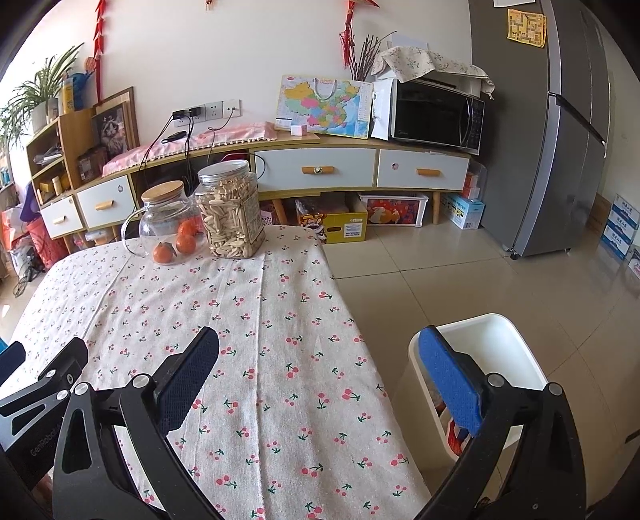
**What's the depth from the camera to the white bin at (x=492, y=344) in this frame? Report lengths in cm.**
36.3

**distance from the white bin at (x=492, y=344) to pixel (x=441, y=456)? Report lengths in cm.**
25.3

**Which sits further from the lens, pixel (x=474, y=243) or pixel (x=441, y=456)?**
pixel (x=474, y=243)

